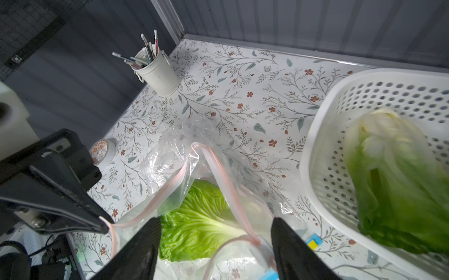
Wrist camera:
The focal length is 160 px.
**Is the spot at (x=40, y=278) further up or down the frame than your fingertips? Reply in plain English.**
In the frame, the spot at (x=40, y=278) appears further down.

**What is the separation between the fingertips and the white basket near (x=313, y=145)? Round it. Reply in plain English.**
Distance from the fingertips to the white basket near (x=313, y=145): 20 cm.

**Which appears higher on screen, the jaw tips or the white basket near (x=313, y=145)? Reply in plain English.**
In the image, the white basket near (x=313, y=145) appears higher than the jaw tips.

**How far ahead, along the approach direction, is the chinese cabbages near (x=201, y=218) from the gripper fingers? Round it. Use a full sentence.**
Measured along the approach axis, the fingertips are short of the chinese cabbages near (x=201, y=218) by 9 cm.

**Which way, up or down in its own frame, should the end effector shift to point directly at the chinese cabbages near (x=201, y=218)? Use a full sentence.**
In the gripper frame, pointing straight at the chinese cabbages near (x=201, y=218) requires the gripper to move down.

